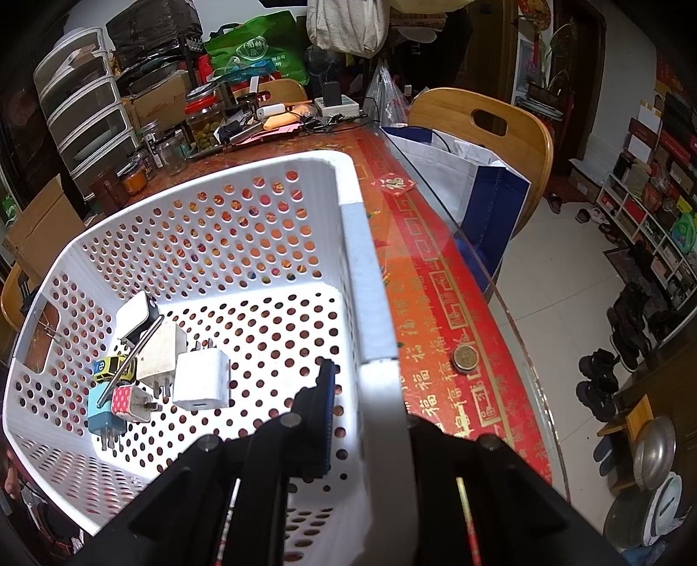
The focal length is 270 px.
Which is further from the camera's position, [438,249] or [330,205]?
[438,249]

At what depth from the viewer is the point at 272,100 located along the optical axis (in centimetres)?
77.7

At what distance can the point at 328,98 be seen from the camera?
1.732 feet

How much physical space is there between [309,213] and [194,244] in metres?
0.102

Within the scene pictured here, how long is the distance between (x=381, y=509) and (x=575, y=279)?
164.6 cm

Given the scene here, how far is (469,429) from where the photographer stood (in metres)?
0.159

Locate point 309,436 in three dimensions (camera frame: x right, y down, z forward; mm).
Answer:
(-13, 47, 82)

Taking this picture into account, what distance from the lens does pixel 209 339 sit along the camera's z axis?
0.202m

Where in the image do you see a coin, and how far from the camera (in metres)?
(465,358), 0.189 metres

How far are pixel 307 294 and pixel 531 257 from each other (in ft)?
4.744

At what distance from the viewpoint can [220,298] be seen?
0.228 metres

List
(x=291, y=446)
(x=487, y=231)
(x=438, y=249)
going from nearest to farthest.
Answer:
1. (x=291, y=446)
2. (x=438, y=249)
3. (x=487, y=231)

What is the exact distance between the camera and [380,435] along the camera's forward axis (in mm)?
65

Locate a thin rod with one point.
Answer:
(130, 358)

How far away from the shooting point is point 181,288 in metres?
0.222

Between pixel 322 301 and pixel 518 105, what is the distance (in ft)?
7.003

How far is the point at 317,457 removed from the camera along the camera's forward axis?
7.4cm

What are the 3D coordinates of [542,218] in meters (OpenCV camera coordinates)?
(1.320, -0.536, 1.391)

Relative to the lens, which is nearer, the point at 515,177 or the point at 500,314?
the point at 500,314
